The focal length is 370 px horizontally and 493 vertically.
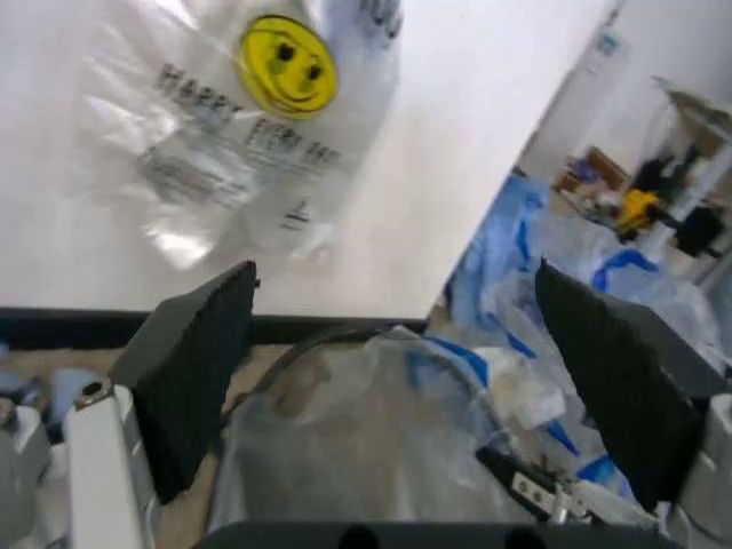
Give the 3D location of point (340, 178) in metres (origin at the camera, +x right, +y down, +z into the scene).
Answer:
(-0.032, -0.097, 0.503)

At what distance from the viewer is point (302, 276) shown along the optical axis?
61.5cm

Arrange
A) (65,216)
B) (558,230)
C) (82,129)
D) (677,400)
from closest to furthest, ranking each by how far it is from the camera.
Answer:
(677,400), (82,129), (65,216), (558,230)

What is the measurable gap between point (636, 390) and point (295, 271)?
0.548m

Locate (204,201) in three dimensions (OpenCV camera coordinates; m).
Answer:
(-0.166, -0.056, 0.383)

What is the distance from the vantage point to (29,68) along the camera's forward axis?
0.322m

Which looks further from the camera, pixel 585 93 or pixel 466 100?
pixel 585 93

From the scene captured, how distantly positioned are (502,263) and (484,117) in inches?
18.31

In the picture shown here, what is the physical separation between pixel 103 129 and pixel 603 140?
366.4cm

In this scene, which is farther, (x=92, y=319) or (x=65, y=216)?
(x=92, y=319)

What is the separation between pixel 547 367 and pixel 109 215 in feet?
2.713

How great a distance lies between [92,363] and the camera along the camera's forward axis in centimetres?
48.3

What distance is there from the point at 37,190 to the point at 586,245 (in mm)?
1129

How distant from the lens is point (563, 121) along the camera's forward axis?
2.573m

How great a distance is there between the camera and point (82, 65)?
0.336 m

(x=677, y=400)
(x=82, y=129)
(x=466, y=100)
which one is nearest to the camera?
(x=677, y=400)

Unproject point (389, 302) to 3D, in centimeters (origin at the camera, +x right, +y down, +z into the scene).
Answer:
(5.3, 4.4, 78.4)

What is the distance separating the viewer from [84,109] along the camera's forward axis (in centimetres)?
31.8

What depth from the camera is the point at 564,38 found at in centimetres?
60.3

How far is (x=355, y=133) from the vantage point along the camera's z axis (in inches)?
18.63

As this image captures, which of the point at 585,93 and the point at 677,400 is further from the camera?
the point at 585,93

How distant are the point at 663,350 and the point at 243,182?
0.379 meters

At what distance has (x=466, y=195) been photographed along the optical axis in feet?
2.325
